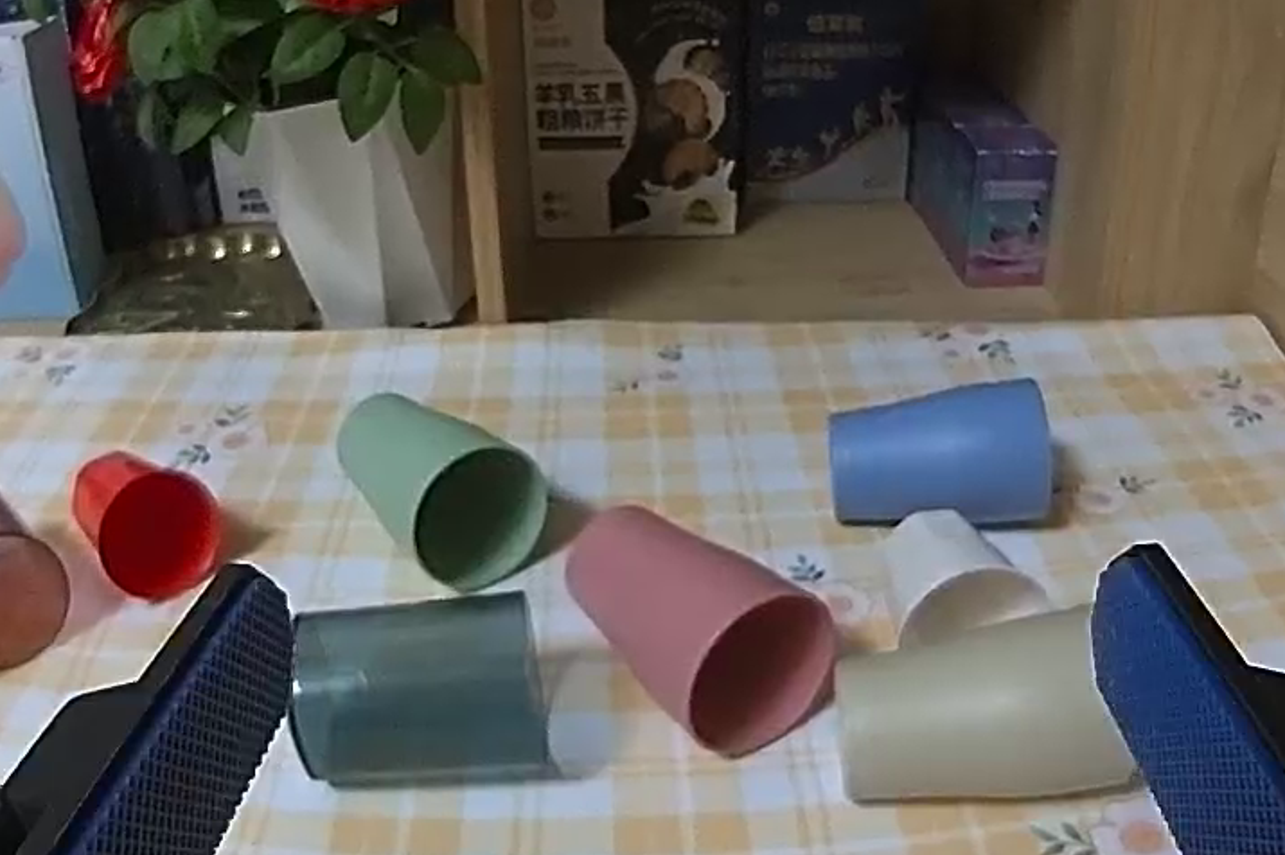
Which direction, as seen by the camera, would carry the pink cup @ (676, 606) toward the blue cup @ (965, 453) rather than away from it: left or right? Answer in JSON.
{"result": "right"}
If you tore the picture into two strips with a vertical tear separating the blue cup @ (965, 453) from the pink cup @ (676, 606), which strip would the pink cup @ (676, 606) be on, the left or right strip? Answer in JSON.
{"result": "left"}
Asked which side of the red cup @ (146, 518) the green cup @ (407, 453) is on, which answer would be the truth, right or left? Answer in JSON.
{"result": "right"}
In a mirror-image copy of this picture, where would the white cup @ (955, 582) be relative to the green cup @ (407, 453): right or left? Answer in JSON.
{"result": "left"}
